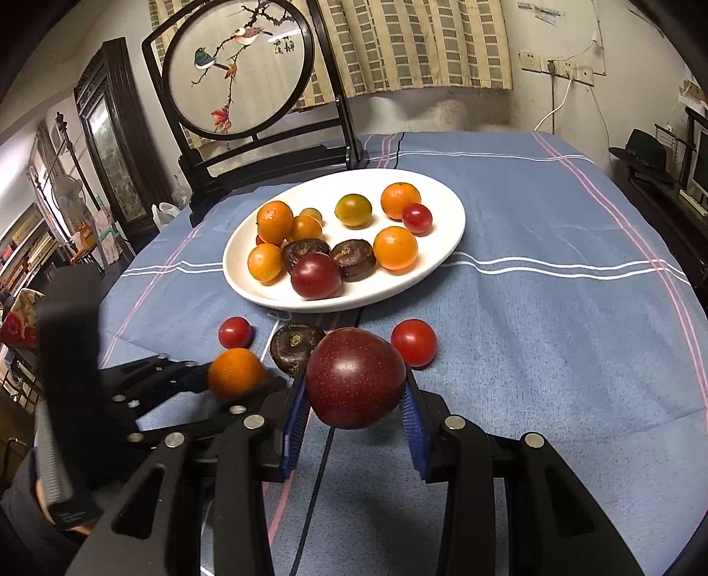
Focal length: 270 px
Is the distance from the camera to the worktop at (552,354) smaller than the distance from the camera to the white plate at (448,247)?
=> Yes.
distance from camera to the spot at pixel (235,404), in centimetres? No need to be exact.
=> Approx. 14 centimetres.
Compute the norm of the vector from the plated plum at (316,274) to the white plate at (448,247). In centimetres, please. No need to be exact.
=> Approx. 11 centimetres.
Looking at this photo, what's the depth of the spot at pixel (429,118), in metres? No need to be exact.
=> Approx. 0.87 metres.
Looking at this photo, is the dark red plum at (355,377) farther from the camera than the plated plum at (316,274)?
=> No.
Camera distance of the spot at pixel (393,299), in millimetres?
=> Approx. 221 millimetres.
